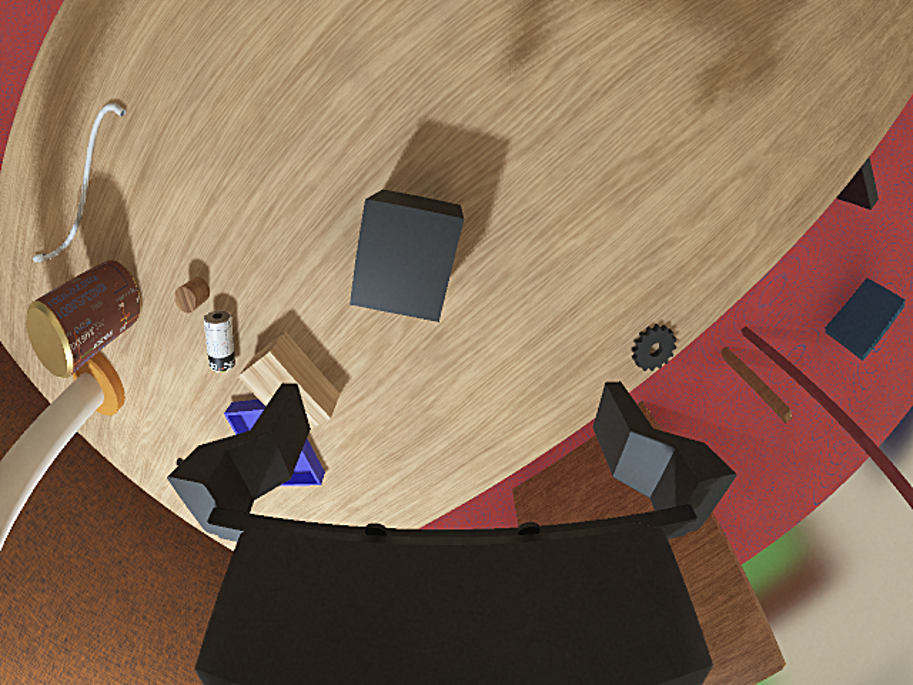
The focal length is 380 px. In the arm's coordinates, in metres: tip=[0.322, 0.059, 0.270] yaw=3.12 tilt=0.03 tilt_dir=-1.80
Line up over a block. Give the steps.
Block: at (405, 254)
Spot straight below the gripper: (449, 264)
Error right in the image ≈ -0.027 m
Error up in the image ≈ 0.024 m
Image right, in the arm's axes = (cos(yaw), sin(yaw)) = (cos(3.12), sin(3.12)) = (-1.000, 0.022)
Image up, in the arm's axes = (-sin(yaw), cos(yaw)) = (-0.022, -1.000)
Move = error right · image right + error up · image up = -0.027 · (-1.000, 0.022) + 0.024 · (-0.022, -1.000) = (0.026, -0.025) m
Goal = tip + move = (0.322, 0.059) + (0.026, -0.025) = (0.348, 0.034) m
Distance to move = √(0.026² + (-0.025)²) = 0.036 m
Lined up before the move (within 0.02 m)? 0.036 ≥ 0.02, so no
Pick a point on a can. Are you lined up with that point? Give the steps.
Can: at (82, 317)
Spot straight below the gripper: (449, 264)
Error right in the image ≈ -0.306 m
Error up in the image ≈ 0.003 m
Image right, in the arm's axes = (cos(yaw), sin(yaw)) = (cos(3.12), sin(3.12)) = (-1.000, 0.022)
Image up, in the arm's axes = (-sin(yaw), cos(yaw)) = (-0.022, -1.000)
Move = error right · image right + error up · image up = -0.306 · (-1.000, 0.022) + 0.003 · (-0.022, -1.000) = (0.306, -0.010) m
Goal = tip + move = (0.322, 0.059) + (0.306, -0.010) = (0.628, 0.049) m
Distance to move = √(0.306² + (-0.010)²) = 0.306 m
Lined up (within 0.02 m)? 0.306 ≥ 0.02, so no
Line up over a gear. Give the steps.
Gear: at (648, 341)
Spot straight below the gripper: (449, 264)
Error right in the image ≈ 0.176 m
Error up in the image ≈ -0.064 m
Image right, in the arm's axes = (cos(yaw), sin(yaw)) = (cos(3.12), sin(3.12)) = (-1.000, 0.022)
Image up, in the arm's axes = (-sin(yaw), cos(yaw)) = (-0.022, -1.000)
Move = error right · image right + error up · image up = 0.176 · (-1.000, 0.022) + (-0.064) · (-0.022, -1.000) = (-0.175, 0.068) m
Goal = tip + move = (0.322, 0.059) + (-0.175, 0.068) = (0.147, 0.127) m
Distance to move = √((-0.175)² + 0.068²) = 0.188 m
Lined up before the move (within 0.02 m)? 0.188 ≥ 0.02, so no
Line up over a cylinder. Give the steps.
Cylinder: at (191, 294)
Spot straight below the gripper: (449, 264)
Error right in the image ≈ -0.216 m
Error up in the image ≈ -0.007 m
Image right, in the arm's axes = (cos(yaw), sin(yaw)) = (cos(3.12), sin(3.12)) = (-1.000, 0.022)
Image up, in the arm's axes = (-sin(yaw), cos(yaw)) = (-0.022, -1.000)
Move = error right · image right + error up · image up = -0.216 · (-1.000, 0.022) + (-0.007) · (-0.022, -1.000) = (0.216, 0.002) m
Goal = tip + move = (0.322, 0.059) + (0.216, 0.002) = (0.538, 0.061) m
Distance to move = √(0.216² + 0.002²) = 0.216 m
Lined up before the move (within 0.02 m)? 0.216 ≥ 0.02, so no
